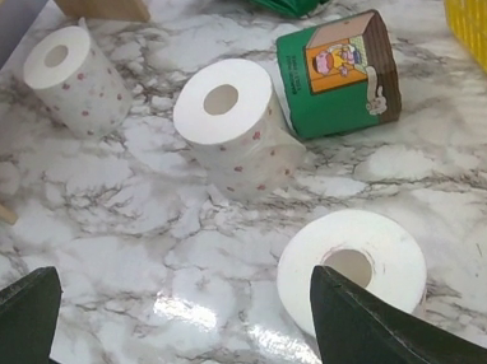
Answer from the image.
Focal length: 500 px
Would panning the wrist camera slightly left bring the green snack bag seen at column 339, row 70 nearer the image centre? no
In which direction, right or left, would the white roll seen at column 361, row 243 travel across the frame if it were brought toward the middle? left
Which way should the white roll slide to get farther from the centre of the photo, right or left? right
